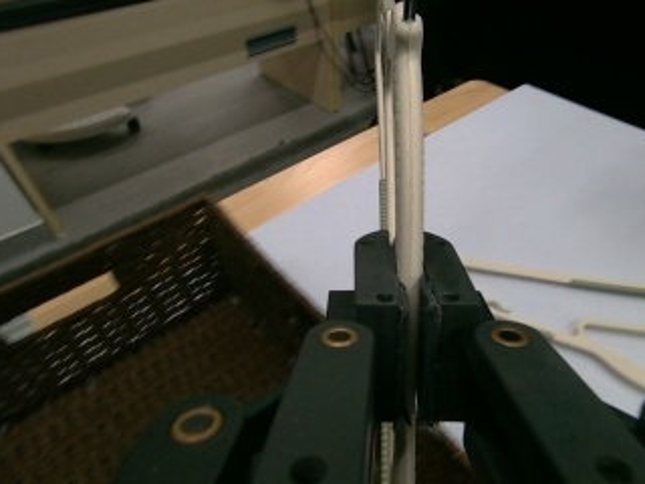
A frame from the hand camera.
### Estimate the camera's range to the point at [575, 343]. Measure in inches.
14.8 in

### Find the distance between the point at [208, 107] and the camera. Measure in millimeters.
1988 mm

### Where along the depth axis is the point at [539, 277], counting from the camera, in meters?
0.435 m

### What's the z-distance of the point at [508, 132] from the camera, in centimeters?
63.9 cm

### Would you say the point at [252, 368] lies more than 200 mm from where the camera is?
yes

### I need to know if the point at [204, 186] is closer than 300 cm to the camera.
yes

